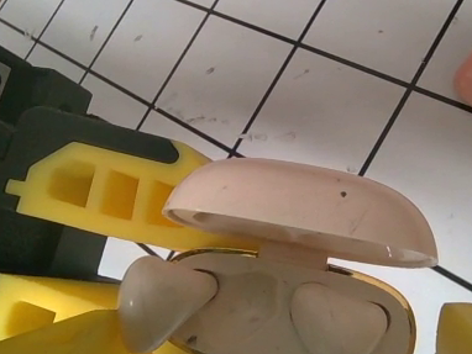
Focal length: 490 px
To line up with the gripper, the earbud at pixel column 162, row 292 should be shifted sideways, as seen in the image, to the right.
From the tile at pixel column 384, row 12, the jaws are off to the left as seen in the photo.
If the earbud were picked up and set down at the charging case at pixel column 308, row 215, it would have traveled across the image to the right.
